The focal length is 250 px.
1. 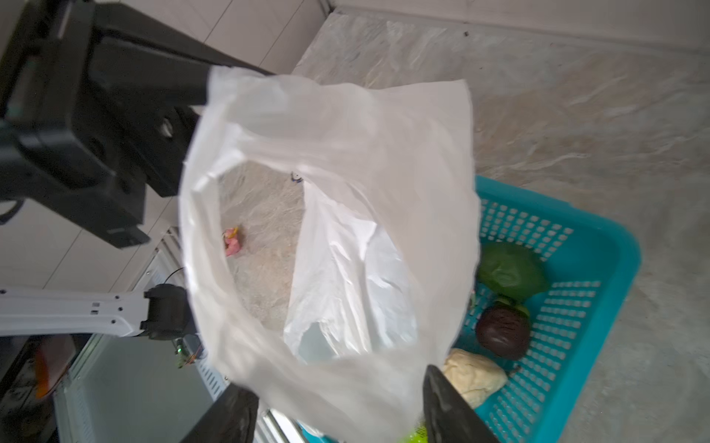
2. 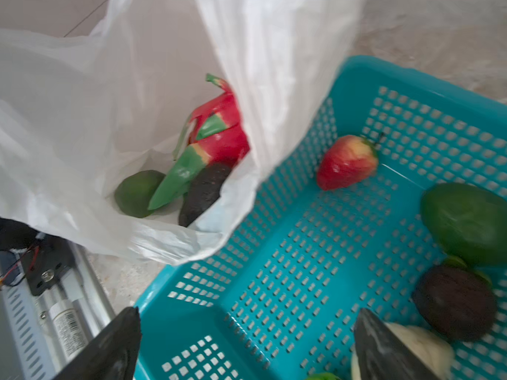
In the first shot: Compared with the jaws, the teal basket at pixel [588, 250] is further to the right in the image.
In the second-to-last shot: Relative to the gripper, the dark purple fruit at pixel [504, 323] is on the right.
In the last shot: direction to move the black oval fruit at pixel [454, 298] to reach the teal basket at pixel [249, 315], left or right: left
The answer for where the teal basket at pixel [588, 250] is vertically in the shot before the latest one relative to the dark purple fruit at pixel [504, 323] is up.
